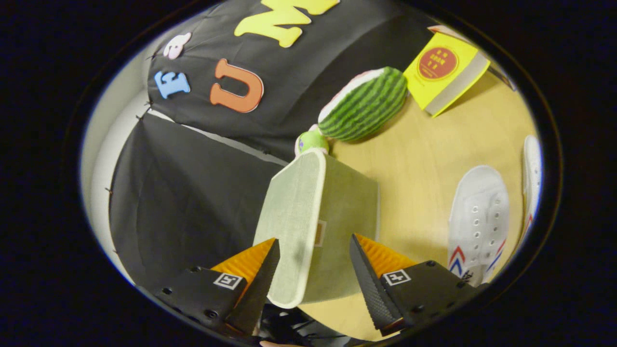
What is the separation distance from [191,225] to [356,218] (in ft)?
3.02

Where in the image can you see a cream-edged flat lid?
(294, 226)

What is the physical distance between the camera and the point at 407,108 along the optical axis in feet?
0.99

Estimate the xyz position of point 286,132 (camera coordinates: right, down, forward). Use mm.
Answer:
(-143, -257, 795)

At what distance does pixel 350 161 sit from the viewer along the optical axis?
0.43 meters

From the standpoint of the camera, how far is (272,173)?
991 millimetres

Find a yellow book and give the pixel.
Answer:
(446, 72)

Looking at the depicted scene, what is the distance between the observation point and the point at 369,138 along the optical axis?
1.305 feet

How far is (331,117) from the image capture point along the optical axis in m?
0.36

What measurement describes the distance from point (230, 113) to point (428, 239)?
96.5 cm

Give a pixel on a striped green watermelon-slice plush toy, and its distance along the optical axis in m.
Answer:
(366,103), 0.295 m

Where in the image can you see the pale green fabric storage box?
(337, 212)

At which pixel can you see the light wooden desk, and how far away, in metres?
(424,159), 0.232 metres

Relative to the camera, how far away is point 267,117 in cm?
71.4

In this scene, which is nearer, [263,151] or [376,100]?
[376,100]

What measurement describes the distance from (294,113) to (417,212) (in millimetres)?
664

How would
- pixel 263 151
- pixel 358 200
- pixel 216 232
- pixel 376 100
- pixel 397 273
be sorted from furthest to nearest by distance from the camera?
pixel 263 151 → pixel 216 232 → pixel 376 100 → pixel 358 200 → pixel 397 273

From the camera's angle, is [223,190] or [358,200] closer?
[358,200]

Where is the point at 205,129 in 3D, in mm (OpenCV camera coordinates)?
(-736, -357, 831)

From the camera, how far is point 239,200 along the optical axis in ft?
2.75

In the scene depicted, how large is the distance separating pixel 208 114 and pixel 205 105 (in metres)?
0.08

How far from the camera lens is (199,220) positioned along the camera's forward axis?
2.240 ft
